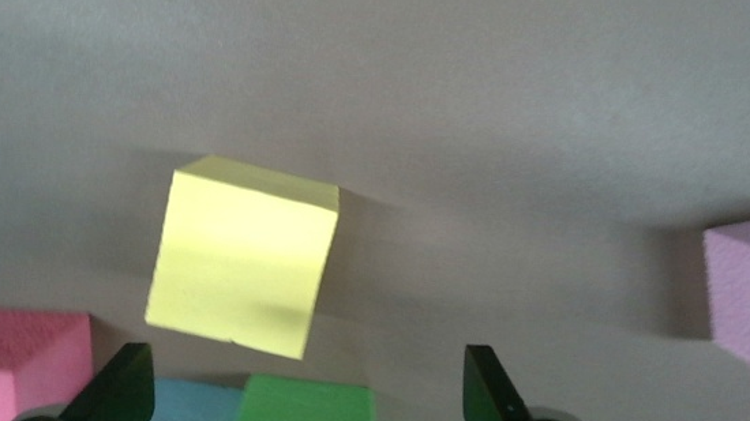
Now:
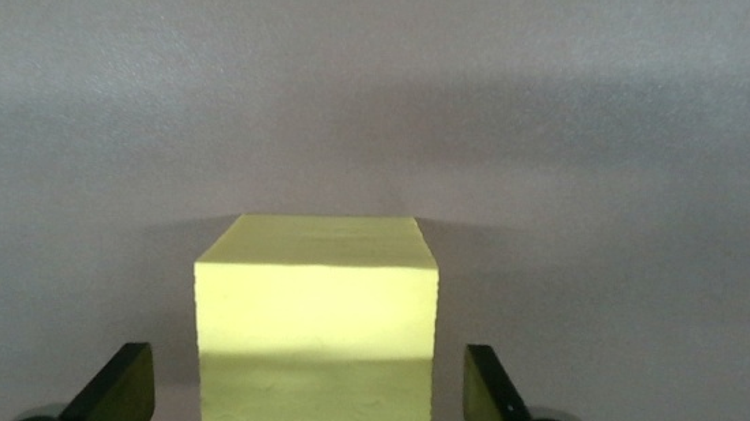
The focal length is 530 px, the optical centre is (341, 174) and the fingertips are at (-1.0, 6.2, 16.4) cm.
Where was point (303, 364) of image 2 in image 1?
[233, 259]
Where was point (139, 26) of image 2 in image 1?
out of view
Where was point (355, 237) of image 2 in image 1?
[290, 185]
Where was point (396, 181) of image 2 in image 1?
[331, 157]
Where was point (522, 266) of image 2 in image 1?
[410, 240]
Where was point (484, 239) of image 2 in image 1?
[387, 214]
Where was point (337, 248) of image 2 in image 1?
[275, 187]
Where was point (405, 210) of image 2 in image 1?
[333, 179]
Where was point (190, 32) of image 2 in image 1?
[204, 9]
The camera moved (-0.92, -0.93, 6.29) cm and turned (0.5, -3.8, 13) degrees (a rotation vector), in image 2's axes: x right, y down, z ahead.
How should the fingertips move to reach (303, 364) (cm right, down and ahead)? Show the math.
Same point in image 1: (233, 259)
Lens distortion: small
Corrected for the turn = (233, 259) rotated by (-0.5, 3.8, -13) degrees = (291, 281)
Shift in y = 281 - 364 = -83 px
Pixels from centre = 281 - 174 = 107 px
Depth = (focal length * move down - pixels from centre * move ahead) / shift = (530 * (-0.93) - 107 * 6.29) / (-83) = (-492.9 - 673.03) / (-83) = -1165.93 / (-83) = 14.0 cm
Right of the camera = (x - centre x) * depth / focal length = (303 - 341) * 14.0 / 530 = -1.0 cm
Down from the camera = (y - centre y) * depth / focal length = (364 - 174) * 14.0 / 530 = 5.0 cm
Offset = (right, down, depth) - fingertips = (-1.0, 5.0, 14.0) - (-1.0, 6.2, 16.4) = (0.0, -1.2, -2.4) cm
Is that point where the fingertips would close? maybe
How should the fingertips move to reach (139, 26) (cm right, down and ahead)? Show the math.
Same point in image 1: out of view, so can't triangulate
Depth ~ 18.6 cm
Right of the camera = (x - centre x) * depth / focal length = (139 - 341) * 18.6 / 530 = -7.1 cm
Down from the camera = (y - centre y) * depth / focal length = (26 - 174) * 18.6 / 530 = -5.2 cm
Offset = (right, down, depth) - fingertips = (-7.1, -5.2, 18.6) - (-1.0, 6.2, 16.4) = (-6.1, -11.4, 2.2) cm
Is that point where the fingertips would close? no
